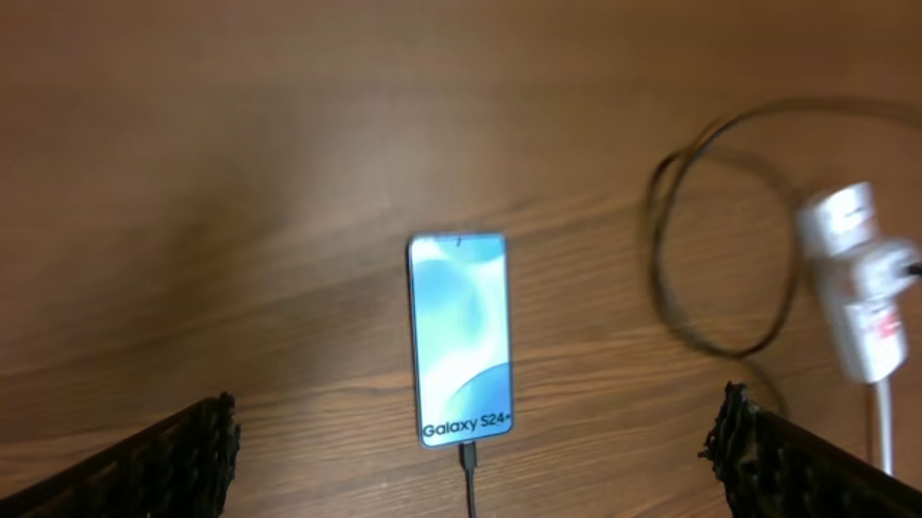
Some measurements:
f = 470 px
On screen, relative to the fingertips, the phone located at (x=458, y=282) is higher.
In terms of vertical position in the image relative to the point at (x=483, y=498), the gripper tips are further up.
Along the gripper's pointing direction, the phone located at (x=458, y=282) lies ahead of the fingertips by 23 centimetres.
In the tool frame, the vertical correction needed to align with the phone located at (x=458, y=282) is 10 centimetres down.
